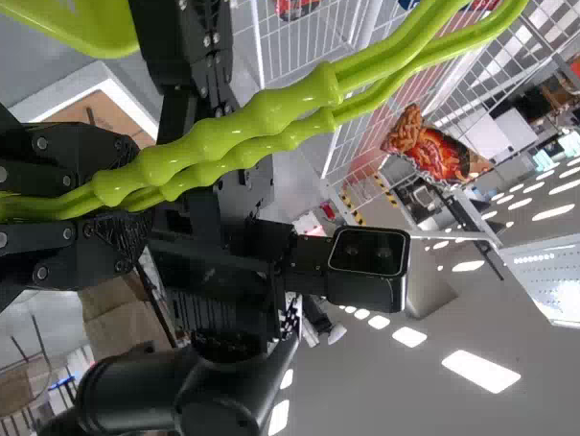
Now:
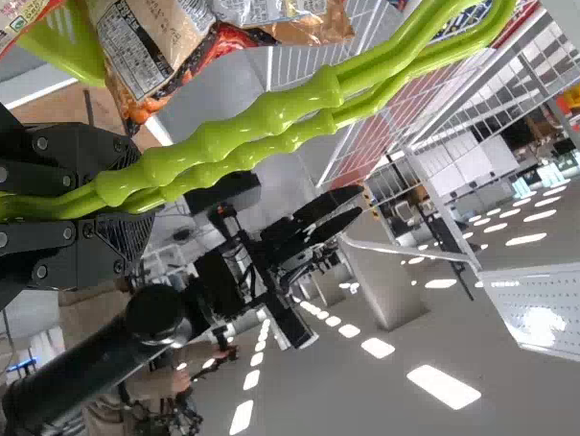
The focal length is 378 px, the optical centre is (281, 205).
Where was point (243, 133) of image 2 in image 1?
moved
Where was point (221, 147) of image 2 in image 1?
moved
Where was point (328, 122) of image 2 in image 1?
moved
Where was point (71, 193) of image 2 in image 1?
on the gripper
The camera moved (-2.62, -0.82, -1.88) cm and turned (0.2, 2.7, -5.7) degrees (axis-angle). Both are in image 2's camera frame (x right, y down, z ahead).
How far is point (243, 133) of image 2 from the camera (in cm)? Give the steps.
In image 1: it moved, so can't triangulate
Depth: about 12.5 cm
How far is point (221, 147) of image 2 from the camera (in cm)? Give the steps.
In image 1: it moved, so can't triangulate
Depth: about 12.5 cm
